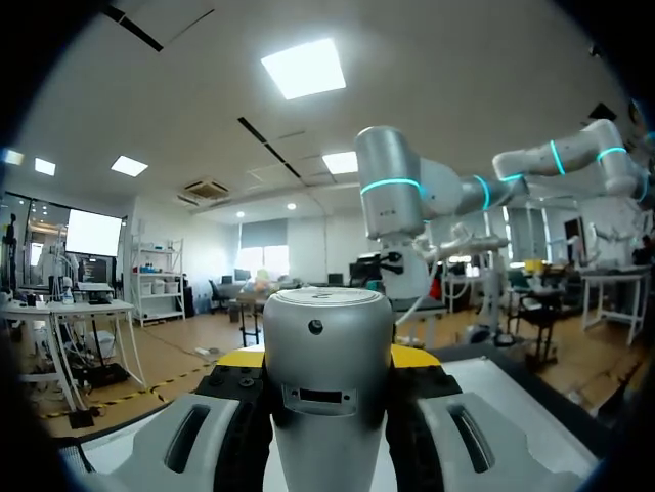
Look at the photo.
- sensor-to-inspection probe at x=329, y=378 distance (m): 0.07
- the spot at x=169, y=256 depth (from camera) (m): 3.92
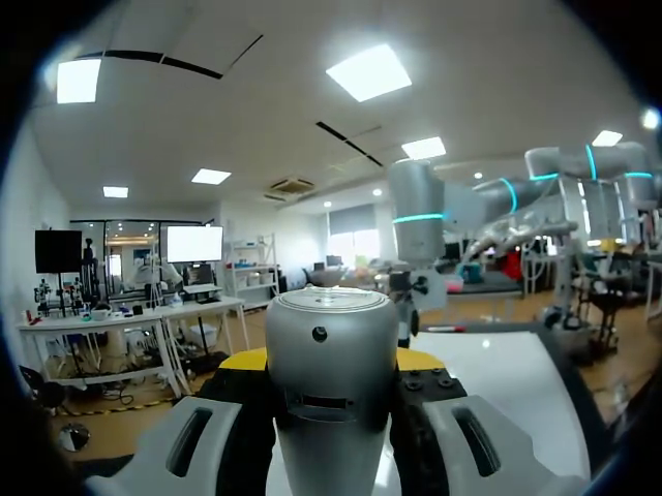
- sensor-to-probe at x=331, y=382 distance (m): 0.07
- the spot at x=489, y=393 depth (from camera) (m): 0.30
